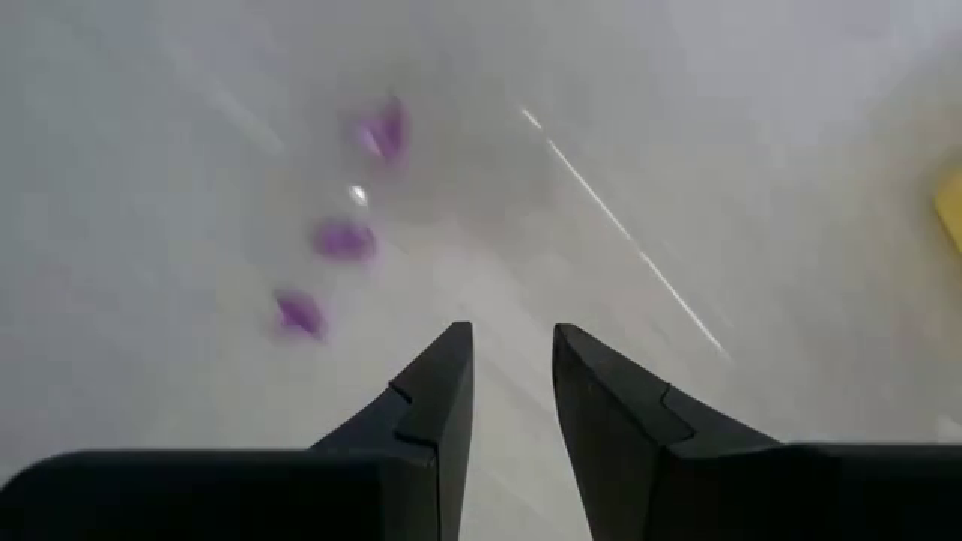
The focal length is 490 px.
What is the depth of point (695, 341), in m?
0.229
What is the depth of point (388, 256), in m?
0.196
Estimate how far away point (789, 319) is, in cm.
23.2
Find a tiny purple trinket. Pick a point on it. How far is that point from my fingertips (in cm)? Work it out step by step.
Where the fingertips would meet: at (527, 354), depth ~ 10.9 cm
Tiny purple trinket: at (341, 238), depth ~ 19.1 cm
Forward = object depth - fingertip depth = 19.1 - 10.9 = 8.2 cm
Right of the fingertips ~ -6.4 cm
Down from the fingertips ~ -3.1 cm
Straight-line distance = sqrt(forward**2 + right**2 + down**2) = sqrt(8.2**2 + (-6.4)**2 + (-3.1)**2) = 10.9 cm
